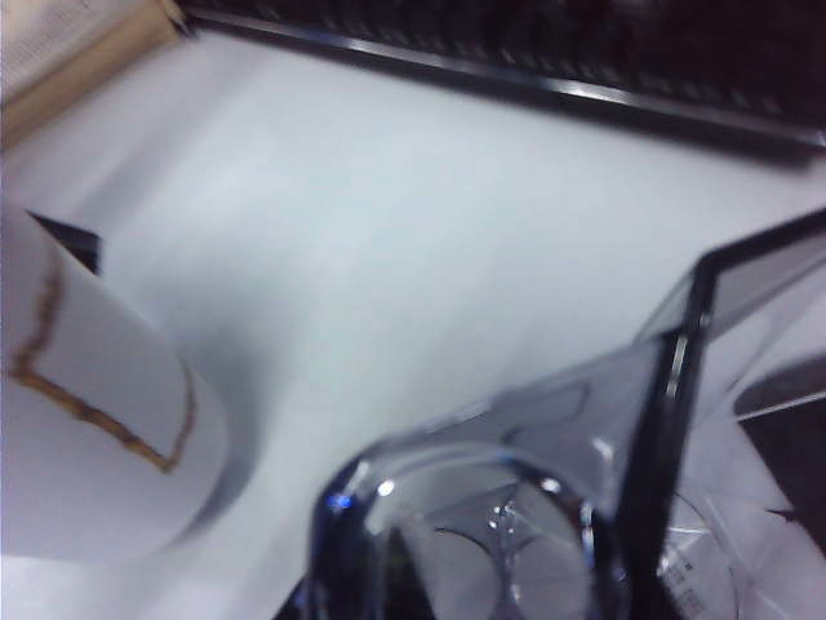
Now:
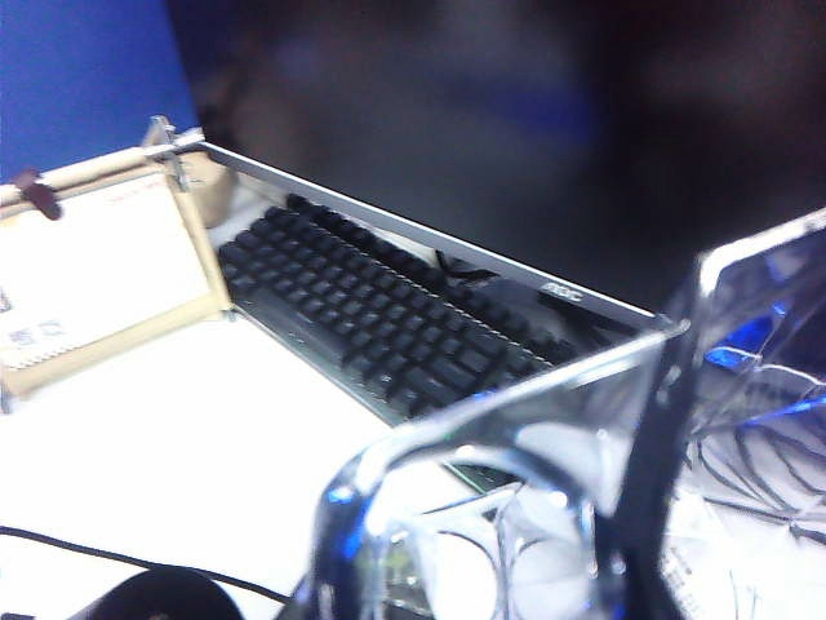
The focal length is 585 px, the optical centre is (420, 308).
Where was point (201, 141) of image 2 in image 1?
out of view
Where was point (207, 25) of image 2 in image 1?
out of view
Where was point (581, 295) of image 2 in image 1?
out of view
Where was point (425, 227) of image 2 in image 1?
out of view
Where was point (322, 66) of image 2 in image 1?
out of view
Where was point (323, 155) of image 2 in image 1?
out of view
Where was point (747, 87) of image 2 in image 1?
out of view
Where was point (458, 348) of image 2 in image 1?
out of view
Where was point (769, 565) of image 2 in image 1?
out of view
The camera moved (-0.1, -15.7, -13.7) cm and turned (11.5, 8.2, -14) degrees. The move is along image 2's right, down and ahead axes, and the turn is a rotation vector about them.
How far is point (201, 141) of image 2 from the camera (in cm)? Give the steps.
Same point in image 1: out of view, so can't triangulate
Estimated depth ~ 48.6 cm
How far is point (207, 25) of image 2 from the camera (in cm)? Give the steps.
Same point in image 1: out of view, so can't triangulate
Estimated depth ~ 39.3 cm
